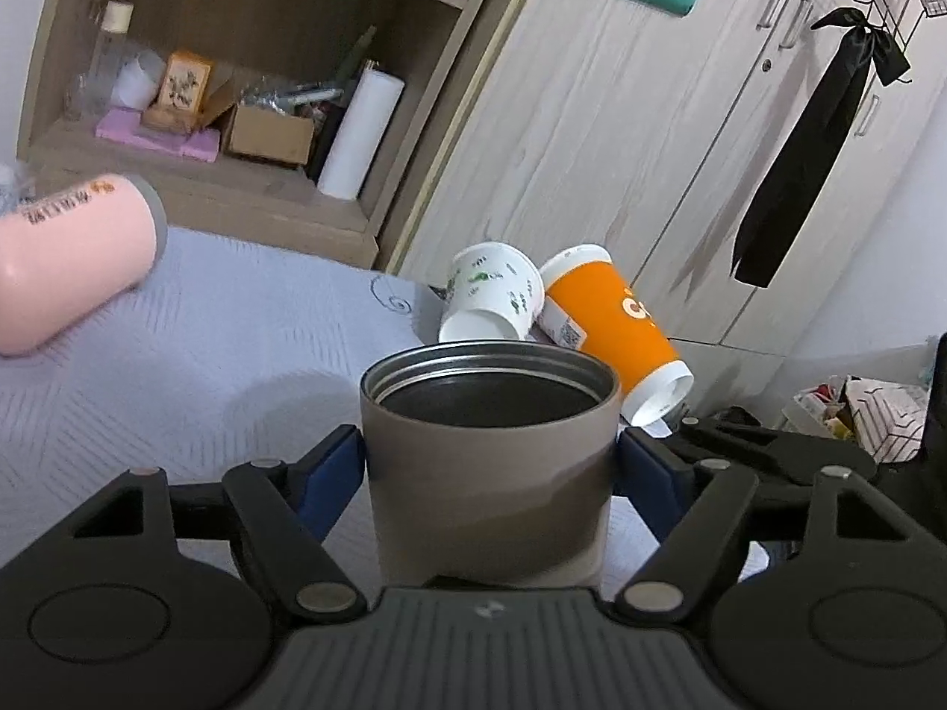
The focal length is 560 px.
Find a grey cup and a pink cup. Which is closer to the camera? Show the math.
Grey cup: pixel (489, 443), depth ~ 11.5 cm
Pink cup: pixel (58, 264), depth ~ 18.5 cm
Comparison: 11.5 < 18.5
Closer: grey cup
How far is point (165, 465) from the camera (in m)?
0.191
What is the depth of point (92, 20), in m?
0.513
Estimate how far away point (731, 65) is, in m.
0.690
